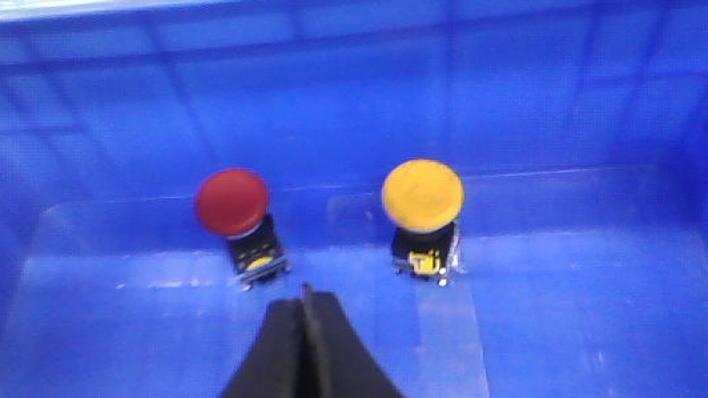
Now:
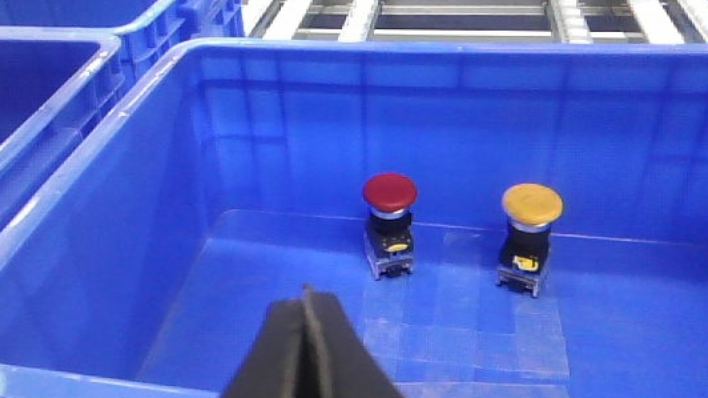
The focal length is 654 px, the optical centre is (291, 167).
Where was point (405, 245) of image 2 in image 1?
[268, 259]
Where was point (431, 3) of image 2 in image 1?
out of view
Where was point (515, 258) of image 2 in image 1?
[411, 256]
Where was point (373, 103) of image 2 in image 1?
[186, 72]
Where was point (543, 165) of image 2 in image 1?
[438, 115]
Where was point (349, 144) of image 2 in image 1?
[173, 121]
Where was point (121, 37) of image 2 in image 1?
out of view
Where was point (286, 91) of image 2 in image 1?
[55, 71]
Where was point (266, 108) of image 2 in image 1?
[39, 94]
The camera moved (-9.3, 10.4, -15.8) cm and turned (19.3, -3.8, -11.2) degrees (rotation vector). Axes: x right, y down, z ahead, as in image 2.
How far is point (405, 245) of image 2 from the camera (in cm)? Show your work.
In image 1: (268, 259)
Lens distortion: small
Corrected for the turn = (268, 259) rotated by (-19.3, 3.8, 11.2) degrees = (269, 500)
Parallax in y = 500 − 245 = 255 px
Pixels from centre = 500 − 167 = 333 px
Depth = (focal length × move down − pixels from centre × move ahead) ÷ parallax = (654 × 10.4 − 333 × (-15.8)) ÷ 255 = (6801.6 − (-5261.4)) ÷ 255 = 12063 ÷ 255 = 47.3 cm
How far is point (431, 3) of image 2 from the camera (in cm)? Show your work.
In image 1: out of view, so can't triangulate
Depth ≈ 108.7 cm
